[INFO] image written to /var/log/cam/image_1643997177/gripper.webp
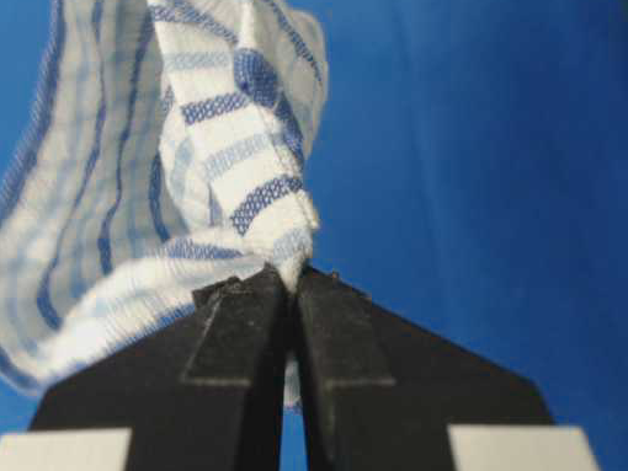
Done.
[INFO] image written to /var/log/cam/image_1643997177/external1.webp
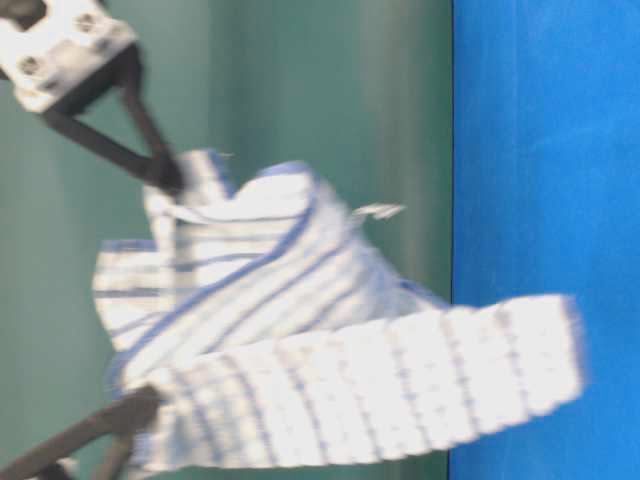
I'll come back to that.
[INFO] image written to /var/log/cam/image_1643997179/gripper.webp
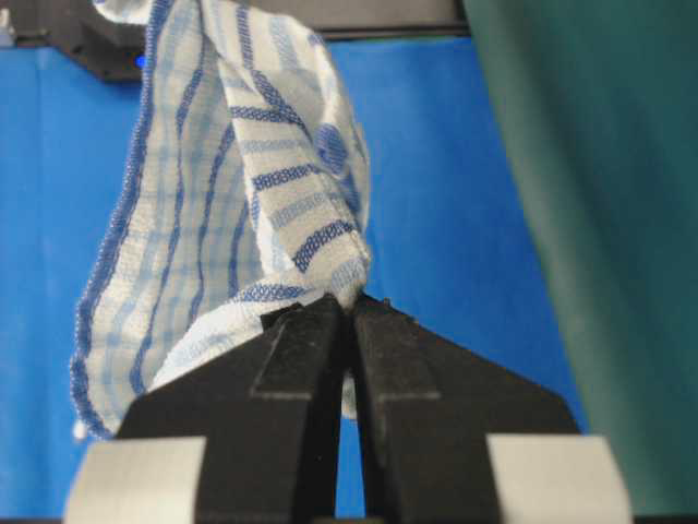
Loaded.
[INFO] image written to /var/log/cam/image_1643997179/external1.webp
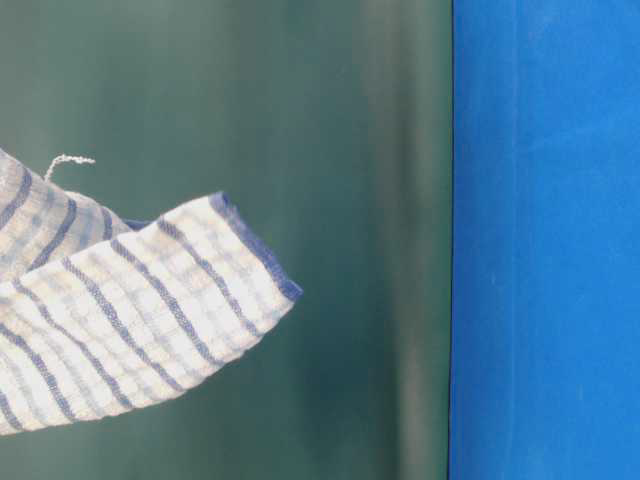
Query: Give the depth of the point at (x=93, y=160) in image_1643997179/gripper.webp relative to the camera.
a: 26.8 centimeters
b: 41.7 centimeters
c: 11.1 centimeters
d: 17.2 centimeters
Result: b
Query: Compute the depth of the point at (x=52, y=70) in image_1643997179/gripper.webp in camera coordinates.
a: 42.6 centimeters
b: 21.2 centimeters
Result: a
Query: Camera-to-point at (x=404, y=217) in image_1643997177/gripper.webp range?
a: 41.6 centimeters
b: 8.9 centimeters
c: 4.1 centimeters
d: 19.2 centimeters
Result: a
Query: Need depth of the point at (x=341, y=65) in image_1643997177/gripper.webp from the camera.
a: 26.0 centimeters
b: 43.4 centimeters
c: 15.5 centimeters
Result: b
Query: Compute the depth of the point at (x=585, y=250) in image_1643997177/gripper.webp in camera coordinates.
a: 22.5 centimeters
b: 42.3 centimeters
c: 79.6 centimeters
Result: b
